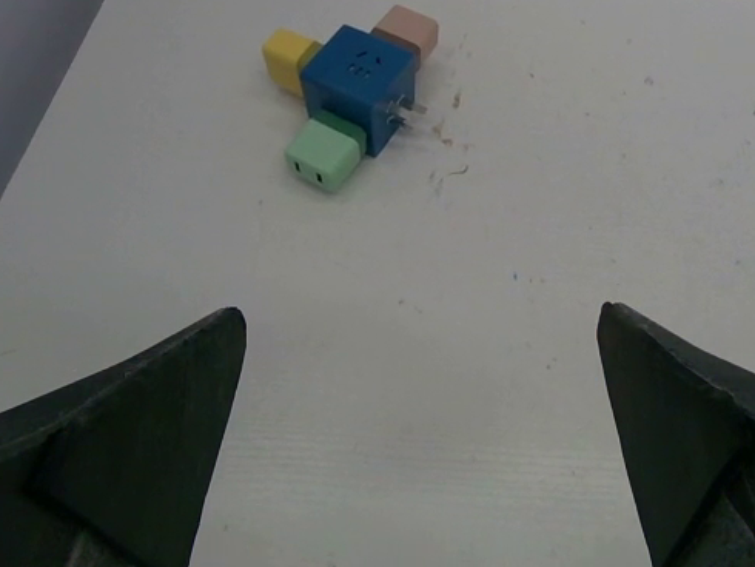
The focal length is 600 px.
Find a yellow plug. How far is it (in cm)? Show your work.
Location: (288, 59)
Edges: (278, 85), (295, 32)
Apparent size = sqrt((295 - 278)**2 + (85 - 32)**2) = 56 px
Physical size ~ 4.3 cm
Depth = focal length * physical size / apparent size = 600 * 4.3 / 56 = 46.1 cm
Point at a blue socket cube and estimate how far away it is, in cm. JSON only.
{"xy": [358, 73], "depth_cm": 40.7}
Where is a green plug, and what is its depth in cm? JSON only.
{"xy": [324, 153], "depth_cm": 40.2}
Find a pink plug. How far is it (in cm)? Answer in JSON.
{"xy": [406, 31], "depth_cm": 44.1}
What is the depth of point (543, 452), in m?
0.348
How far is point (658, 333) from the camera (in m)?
0.120
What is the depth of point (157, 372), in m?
0.103
